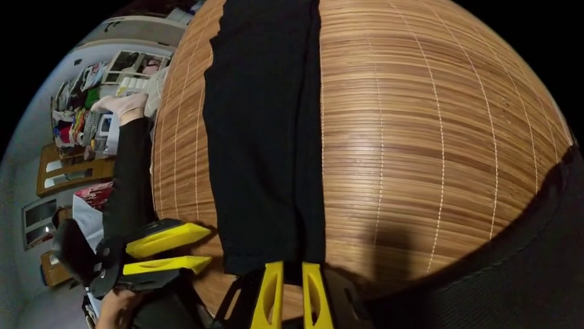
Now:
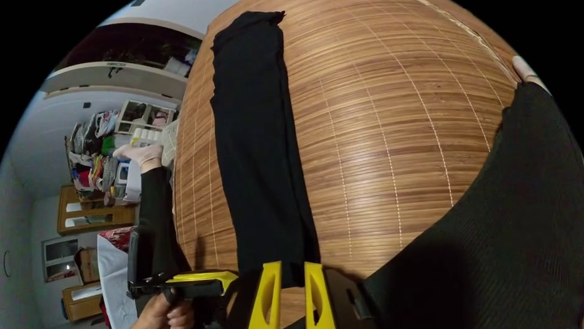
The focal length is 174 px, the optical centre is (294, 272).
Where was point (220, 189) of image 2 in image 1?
[205, 150]
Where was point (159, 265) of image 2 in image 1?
[129, 235]
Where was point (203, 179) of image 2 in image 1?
[189, 134]
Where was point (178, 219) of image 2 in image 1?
[156, 180]
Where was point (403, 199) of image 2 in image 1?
[444, 215]
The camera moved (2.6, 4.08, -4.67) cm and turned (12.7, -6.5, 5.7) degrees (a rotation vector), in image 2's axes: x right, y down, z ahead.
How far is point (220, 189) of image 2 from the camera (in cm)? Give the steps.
In image 1: (205, 150)
Lens distortion: too large to triangulate
Estimated depth ~ 29.8 cm
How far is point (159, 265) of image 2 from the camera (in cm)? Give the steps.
In image 1: (129, 235)
Lens distortion: too large to triangulate
Estimated depth ~ 38.1 cm
